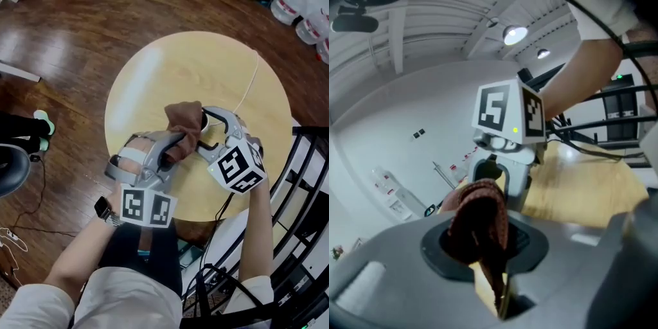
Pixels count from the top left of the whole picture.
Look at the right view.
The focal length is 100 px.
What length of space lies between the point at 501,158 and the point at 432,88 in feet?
7.034

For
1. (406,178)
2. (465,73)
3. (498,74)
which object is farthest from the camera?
(498,74)

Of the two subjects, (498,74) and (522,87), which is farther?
(498,74)

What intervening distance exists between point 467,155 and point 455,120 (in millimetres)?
724

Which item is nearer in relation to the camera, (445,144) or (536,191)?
(536,191)

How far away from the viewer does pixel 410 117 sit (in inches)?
44.74

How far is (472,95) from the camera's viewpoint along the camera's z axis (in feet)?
6.022

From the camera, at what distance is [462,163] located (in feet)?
5.847

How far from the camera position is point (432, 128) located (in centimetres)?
140.1

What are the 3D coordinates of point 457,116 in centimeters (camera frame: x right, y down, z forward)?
(-67.3, -94.8, 166.9)

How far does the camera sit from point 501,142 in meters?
0.116

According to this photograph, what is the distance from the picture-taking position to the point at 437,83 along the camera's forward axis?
133.2 cm

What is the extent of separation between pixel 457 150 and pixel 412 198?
3.697ft

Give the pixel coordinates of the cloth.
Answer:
[479, 221]

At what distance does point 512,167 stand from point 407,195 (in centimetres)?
164.7

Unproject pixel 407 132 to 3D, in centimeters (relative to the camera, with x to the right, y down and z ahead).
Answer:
(-135.0, -51.1, 114.3)

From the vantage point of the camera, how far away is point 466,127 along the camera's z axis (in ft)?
5.877

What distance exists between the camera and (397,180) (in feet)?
3.507
